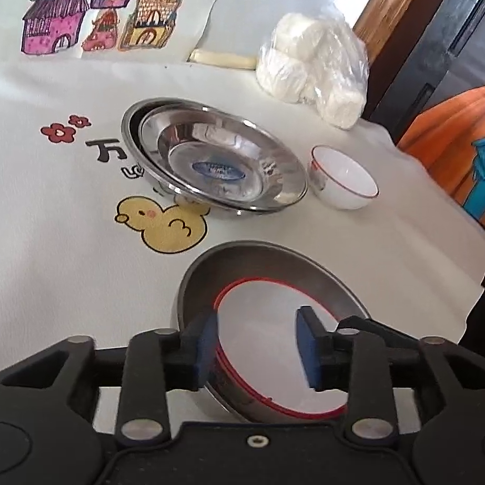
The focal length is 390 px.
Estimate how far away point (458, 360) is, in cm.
8.3
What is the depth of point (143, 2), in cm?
42.6
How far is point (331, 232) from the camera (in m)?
0.386
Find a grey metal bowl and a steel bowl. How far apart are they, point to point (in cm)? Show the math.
Grey metal bowl: pixel (231, 261), depth ~ 20.7 cm
Steel bowl: pixel (214, 152), depth ~ 37.7 cm
Difference across the image ~ 9.3 cm
Depth difference = 37.7 - 20.7 = 17.0 cm
Distance = sqrt(difference across the image**2 + depth difference**2) = sqrt(9.3**2 + 17.0**2) = 19.4 cm
